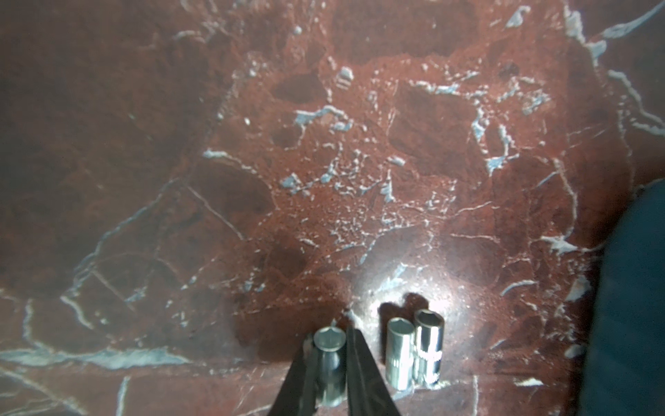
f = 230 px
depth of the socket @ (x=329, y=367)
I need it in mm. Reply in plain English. The range from the camera to the socket @ (x=329, y=367) is 88 mm.
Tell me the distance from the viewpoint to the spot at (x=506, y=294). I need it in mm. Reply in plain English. Seen from the camera, the spot at (x=506, y=294) lies at a depth of 106 mm.
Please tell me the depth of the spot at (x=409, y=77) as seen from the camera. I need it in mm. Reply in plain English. The spot at (x=409, y=77) lies at roughly 85 mm from the camera.
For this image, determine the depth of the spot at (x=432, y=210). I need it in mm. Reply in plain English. By my estimate, the spot at (x=432, y=210) is 94 mm from the camera.
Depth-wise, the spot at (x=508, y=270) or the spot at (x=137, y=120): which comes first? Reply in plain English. Between the spot at (x=508, y=270) and the spot at (x=137, y=120), the one more in the foreground is the spot at (x=137, y=120).
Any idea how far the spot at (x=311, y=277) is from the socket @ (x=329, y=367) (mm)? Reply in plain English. The distance of the spot at (x=311, y=277) from the socket @ (x=329, y=367) is about 32 mm.
